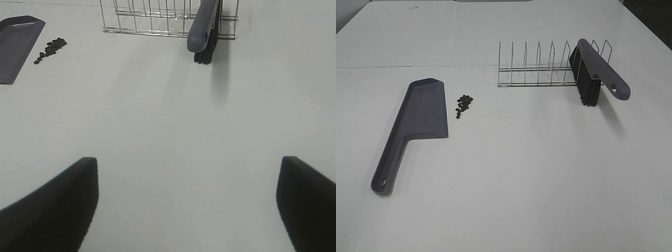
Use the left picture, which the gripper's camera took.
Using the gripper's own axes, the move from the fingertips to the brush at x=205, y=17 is 0.034 m right, 0.030 m up and 0.371 m forward.
